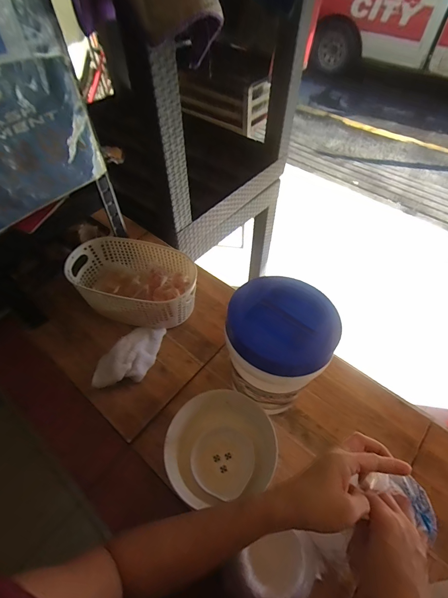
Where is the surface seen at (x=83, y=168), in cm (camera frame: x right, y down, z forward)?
(-26.5, -24.6, 58.3)

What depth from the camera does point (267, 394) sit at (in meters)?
0.485

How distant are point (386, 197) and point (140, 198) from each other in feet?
6.151

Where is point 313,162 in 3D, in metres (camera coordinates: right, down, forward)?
(0.766, -1.163, 2.646)

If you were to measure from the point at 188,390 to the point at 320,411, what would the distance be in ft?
0.848

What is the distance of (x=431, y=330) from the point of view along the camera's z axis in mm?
1610

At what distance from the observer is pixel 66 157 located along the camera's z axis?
55.1cm

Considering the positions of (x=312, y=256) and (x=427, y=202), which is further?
(x=427, y=202)

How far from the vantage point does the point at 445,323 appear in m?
1.611

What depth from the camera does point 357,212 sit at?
202.3cm

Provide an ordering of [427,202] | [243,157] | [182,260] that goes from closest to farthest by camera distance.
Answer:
[182,260]
[243,157]
[427,202]

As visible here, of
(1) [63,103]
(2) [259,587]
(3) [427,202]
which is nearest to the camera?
(2) [259,587]

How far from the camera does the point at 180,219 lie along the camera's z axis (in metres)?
0.872

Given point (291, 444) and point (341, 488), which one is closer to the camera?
point (341, 488)

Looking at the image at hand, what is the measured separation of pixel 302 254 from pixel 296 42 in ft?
3.574

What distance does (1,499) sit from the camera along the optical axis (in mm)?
1238

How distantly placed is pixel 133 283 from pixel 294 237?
1345 mm

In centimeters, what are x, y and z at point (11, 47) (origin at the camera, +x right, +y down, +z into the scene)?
(-28.6, -33.8, 41.8)

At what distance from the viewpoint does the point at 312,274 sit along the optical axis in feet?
5.777

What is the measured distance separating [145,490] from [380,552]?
40.2cm

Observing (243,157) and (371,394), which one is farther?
(243,157)

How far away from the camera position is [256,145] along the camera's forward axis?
49.26 inches

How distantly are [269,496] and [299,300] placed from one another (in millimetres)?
242
